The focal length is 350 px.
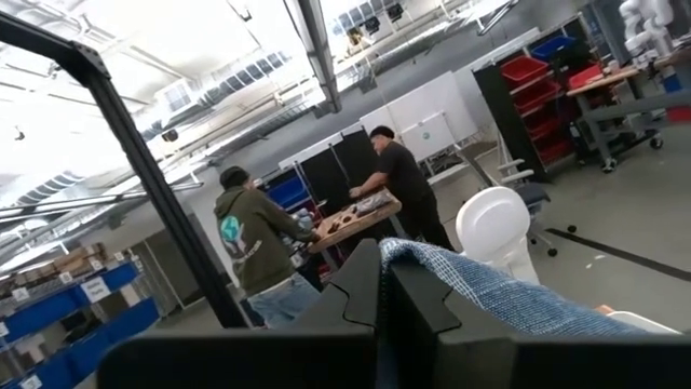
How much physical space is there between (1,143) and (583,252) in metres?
5.116

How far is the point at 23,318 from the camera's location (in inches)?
113.45

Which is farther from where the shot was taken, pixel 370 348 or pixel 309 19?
pixel 309 19

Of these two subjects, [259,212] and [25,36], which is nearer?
[25,36]

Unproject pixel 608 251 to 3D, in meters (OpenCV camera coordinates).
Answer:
(1.897, 0.391, 2.509)

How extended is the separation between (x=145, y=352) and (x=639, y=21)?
145.93 inches

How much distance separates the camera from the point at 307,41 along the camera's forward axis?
257.9 cm

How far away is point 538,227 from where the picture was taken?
3.401m

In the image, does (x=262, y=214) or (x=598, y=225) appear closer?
(x=262, y=214)

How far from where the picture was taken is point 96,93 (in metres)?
0.645

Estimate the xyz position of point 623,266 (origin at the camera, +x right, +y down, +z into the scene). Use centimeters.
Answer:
(180.9, 45.2, 226.1)

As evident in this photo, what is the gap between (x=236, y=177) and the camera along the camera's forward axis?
90.85 inches

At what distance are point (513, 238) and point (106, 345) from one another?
379.1 cm

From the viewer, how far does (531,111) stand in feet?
14.091

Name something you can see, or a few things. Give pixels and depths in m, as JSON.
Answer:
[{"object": "bench", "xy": [367, 211], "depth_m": 2.624}]

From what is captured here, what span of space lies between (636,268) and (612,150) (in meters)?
2.374

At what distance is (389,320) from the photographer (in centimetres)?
8.8

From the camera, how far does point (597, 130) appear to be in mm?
3818
